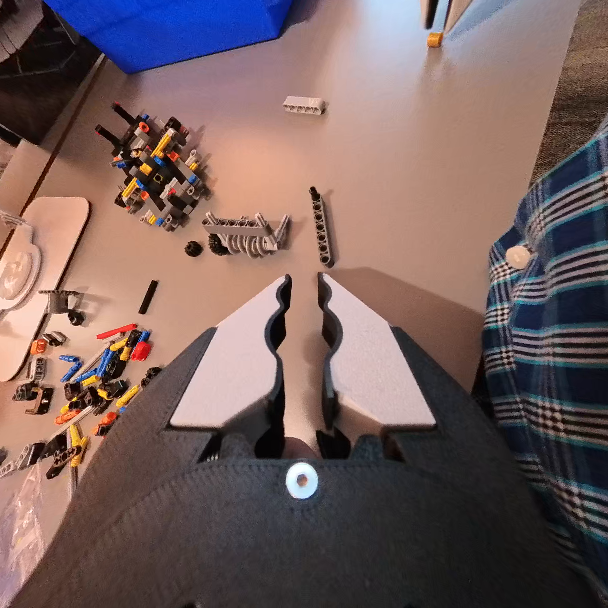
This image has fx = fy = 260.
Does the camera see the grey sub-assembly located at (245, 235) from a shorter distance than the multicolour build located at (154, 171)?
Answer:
Yes
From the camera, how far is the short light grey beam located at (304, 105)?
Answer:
I'd say 20.5 cm.
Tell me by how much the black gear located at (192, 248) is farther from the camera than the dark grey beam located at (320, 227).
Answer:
3.7 cm.
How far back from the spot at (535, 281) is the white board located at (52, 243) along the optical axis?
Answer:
21.8 cm.
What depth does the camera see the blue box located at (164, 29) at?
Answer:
Approximately 27.8 cm.
